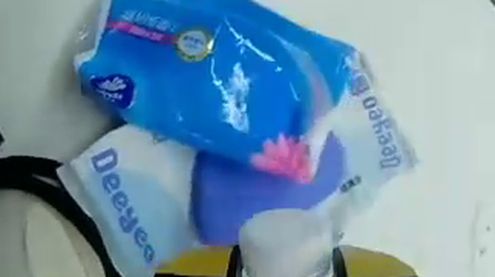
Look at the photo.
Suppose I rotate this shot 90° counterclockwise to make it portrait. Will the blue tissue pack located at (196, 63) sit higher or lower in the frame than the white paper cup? Higher.
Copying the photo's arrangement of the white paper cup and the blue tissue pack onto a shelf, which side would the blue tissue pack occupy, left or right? Right.
